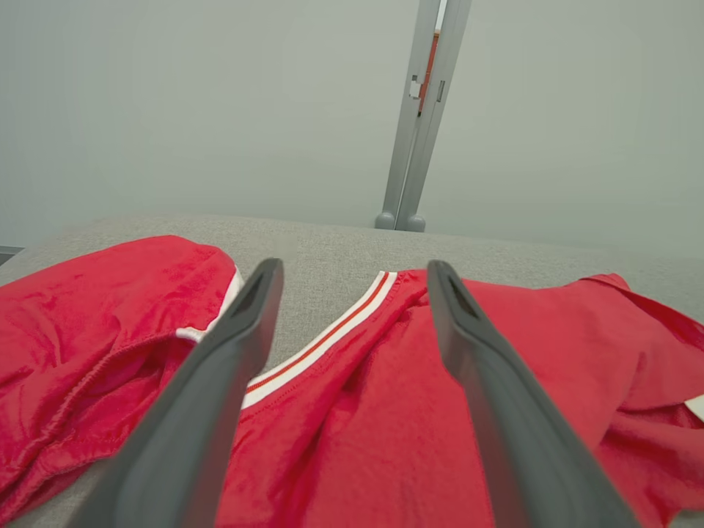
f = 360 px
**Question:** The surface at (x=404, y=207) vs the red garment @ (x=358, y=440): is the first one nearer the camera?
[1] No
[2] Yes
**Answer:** 1

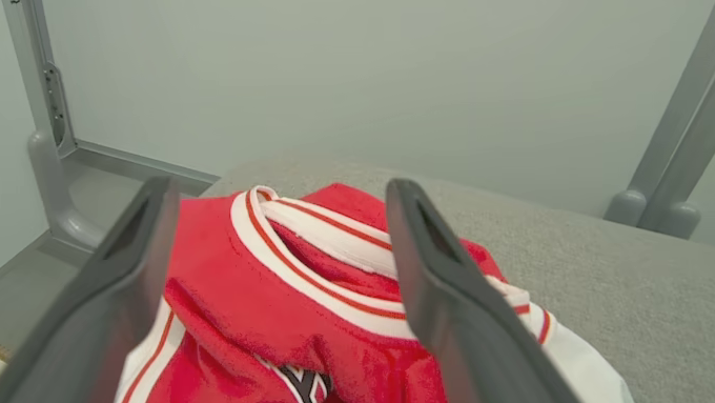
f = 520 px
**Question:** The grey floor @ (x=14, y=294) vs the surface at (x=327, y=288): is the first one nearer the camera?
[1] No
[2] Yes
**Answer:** 1

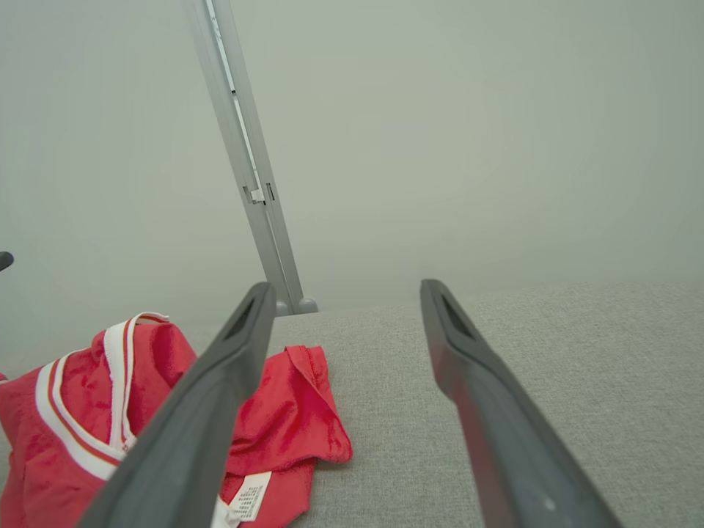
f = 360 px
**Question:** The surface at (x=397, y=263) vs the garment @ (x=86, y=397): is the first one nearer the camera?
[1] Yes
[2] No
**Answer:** 2

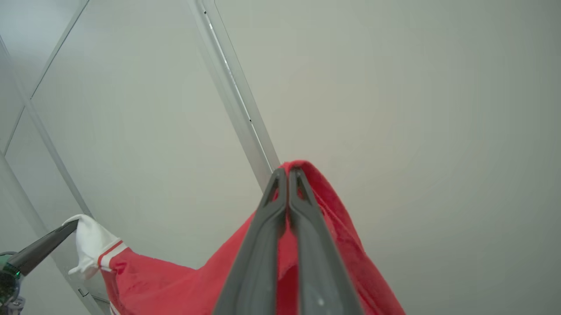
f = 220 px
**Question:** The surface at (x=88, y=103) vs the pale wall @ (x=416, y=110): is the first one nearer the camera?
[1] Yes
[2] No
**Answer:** 2

